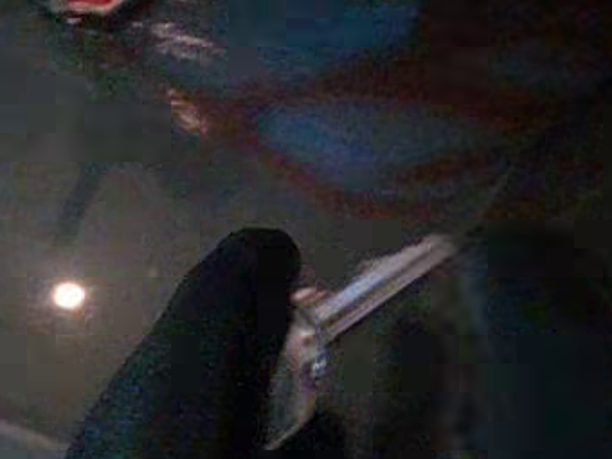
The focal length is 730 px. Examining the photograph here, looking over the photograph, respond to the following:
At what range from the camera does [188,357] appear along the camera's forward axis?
71 mm

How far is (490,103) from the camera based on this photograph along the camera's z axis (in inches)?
5.31

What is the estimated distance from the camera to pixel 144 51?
13.7cm

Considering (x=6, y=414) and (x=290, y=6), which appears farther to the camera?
(x=290, y=6)

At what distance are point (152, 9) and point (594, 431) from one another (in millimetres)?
111

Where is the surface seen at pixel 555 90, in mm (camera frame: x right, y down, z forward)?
(48, -27, 136)

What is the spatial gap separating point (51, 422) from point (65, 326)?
0.015 m

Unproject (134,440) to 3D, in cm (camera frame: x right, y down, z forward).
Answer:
(-1.5, 1.8, 6.3)

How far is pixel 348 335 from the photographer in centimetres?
12.2

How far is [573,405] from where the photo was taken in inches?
2.55

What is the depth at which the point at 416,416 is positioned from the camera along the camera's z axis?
0.117m

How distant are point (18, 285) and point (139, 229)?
0.070 feet

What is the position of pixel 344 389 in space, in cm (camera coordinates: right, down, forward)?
(0.6, 2.6, 12.0)

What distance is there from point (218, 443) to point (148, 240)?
2.59 inches

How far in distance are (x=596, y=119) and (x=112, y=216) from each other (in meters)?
0.090

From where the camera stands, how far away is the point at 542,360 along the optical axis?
69 millimetres

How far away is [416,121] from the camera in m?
0.134

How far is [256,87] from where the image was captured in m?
0.135
